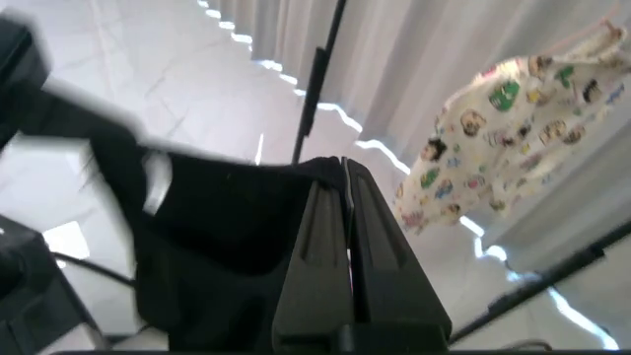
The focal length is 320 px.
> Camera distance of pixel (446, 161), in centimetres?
The depth is 58.6 centimetres.
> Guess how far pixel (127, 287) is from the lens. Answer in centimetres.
Looks like 102.5 centimetres.
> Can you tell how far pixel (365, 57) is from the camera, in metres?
Approximately 1.646 metres.
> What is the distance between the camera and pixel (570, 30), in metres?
That's 1.007 metres.
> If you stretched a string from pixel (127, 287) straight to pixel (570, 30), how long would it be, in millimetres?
About 1646 millimetres.
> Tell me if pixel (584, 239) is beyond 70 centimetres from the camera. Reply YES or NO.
YES
